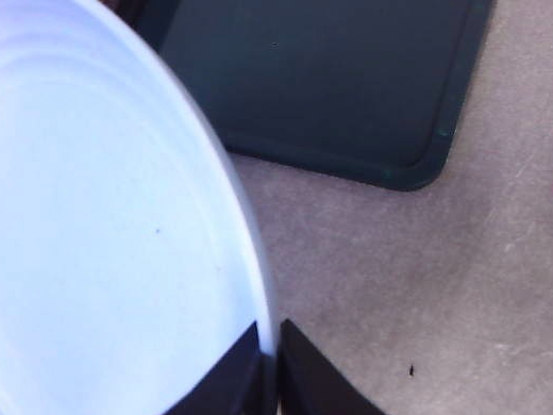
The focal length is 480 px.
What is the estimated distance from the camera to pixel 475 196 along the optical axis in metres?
0.28

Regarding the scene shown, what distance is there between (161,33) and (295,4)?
10.3 centimetres

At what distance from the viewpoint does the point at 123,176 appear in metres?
0.14

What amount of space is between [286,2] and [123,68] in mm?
252

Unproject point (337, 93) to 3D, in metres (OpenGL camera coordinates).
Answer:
(0.040, 0.075, -0.317)

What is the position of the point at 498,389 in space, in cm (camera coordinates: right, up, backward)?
(11.7, -9.7, -25.4)

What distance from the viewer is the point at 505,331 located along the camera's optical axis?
260 mm

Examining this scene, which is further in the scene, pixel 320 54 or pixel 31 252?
pixel 320 54

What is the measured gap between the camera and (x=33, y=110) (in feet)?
0.47

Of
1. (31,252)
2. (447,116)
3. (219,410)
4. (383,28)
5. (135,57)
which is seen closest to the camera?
(219,410)

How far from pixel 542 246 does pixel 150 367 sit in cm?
22.3

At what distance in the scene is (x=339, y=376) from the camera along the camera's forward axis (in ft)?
0.29

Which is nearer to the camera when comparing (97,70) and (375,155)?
(97,70)

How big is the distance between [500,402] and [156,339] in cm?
19.8

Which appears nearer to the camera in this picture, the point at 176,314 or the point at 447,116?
the point at 176,314

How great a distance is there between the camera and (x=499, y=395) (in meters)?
0.25

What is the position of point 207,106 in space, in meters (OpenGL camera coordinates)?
(-0.048, 0.071, -0.338)

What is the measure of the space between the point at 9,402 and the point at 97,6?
5.88 inches

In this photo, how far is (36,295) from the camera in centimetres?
16.4

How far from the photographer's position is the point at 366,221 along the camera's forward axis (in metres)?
0.29

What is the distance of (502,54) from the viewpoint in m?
0.30

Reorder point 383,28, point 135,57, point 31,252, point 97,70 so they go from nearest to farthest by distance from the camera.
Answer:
1. point 135,57
2. point 97,70
3. point 31,252
4. point 383,28

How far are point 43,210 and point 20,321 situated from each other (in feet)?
0.15
